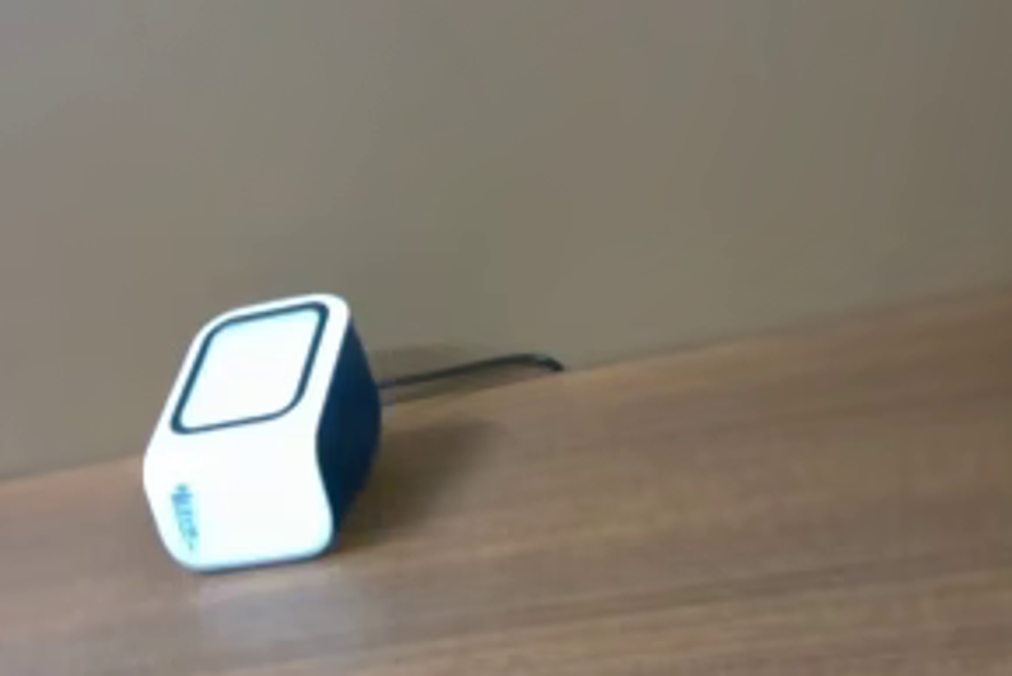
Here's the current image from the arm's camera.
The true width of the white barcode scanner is 0.111 metres.
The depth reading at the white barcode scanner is 0.511 metres.
